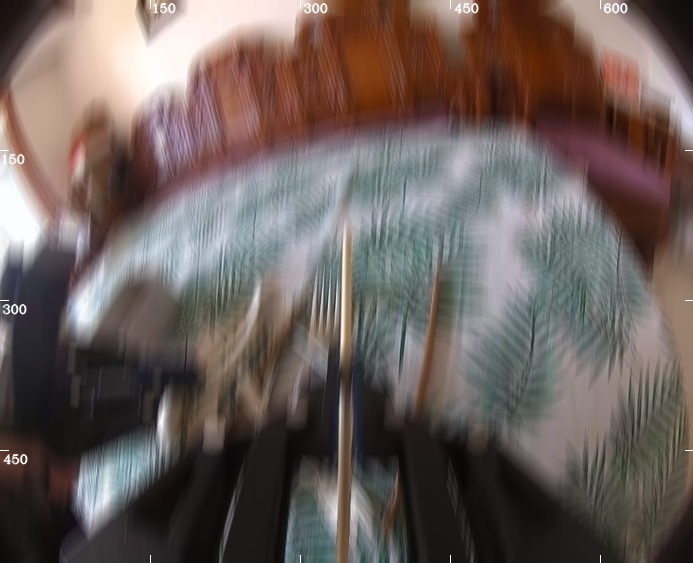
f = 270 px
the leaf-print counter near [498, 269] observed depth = 0.204 metres
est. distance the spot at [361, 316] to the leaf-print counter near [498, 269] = 0.126 metres
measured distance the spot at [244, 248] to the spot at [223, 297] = 0.085 metres
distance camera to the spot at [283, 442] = 0.064 metres
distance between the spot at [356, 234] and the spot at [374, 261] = 0.052 metres
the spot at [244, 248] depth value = 0.337 metres
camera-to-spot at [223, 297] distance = 0.281 metres
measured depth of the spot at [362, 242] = 0.274 metres
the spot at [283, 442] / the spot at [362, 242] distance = 0.233 metres
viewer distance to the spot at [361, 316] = 0.213 metres
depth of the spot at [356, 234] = 0.286 metres
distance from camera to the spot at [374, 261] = 0.250 metres
